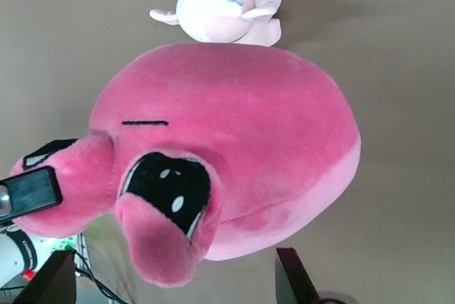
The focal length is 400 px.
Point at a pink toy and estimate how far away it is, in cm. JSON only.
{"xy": [217, 147], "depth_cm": 21.3}
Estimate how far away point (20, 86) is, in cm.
102.2
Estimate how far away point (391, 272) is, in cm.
66.0
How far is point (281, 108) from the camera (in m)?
0.229
